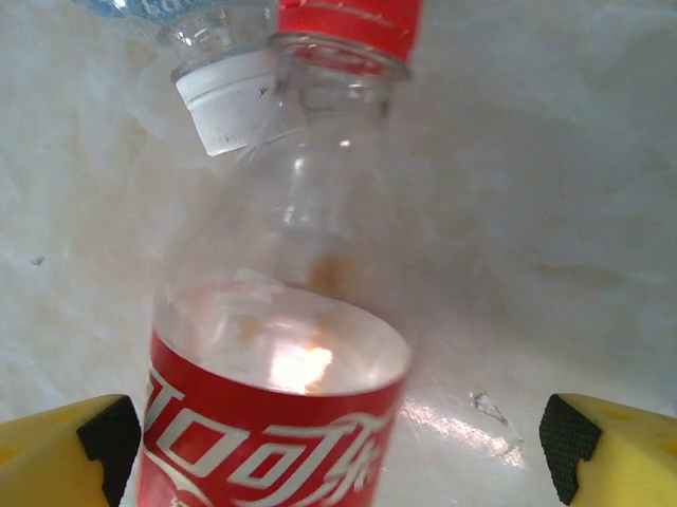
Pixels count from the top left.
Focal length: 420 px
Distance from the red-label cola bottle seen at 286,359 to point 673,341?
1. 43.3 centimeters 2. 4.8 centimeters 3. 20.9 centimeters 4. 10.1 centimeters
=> 4
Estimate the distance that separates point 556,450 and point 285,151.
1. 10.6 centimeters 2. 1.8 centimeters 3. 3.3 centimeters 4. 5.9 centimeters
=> 1
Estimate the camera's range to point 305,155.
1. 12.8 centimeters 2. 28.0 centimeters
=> 1
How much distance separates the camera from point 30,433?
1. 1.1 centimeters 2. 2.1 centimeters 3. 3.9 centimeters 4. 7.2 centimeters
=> 4
